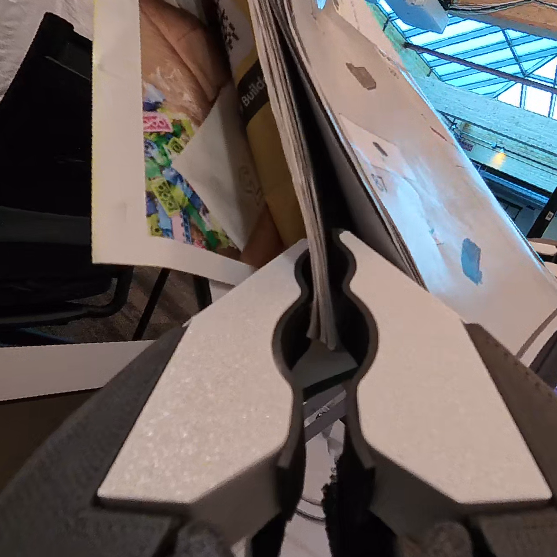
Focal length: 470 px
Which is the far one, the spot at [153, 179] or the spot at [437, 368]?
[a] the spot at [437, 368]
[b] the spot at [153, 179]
[b] the spot at [153, 179]
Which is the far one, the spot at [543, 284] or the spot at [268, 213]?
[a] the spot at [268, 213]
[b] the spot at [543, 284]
[b] the spot at [543, 284]
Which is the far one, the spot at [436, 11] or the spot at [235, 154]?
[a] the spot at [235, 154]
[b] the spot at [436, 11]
[b] the spot at [436, 11]
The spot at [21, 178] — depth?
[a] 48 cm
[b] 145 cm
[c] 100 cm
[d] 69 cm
[c] 100 cm
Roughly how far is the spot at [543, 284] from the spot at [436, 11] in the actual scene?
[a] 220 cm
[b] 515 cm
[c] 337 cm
[b] 515 cm
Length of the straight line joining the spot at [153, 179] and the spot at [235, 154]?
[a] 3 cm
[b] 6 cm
[a] 3 cm
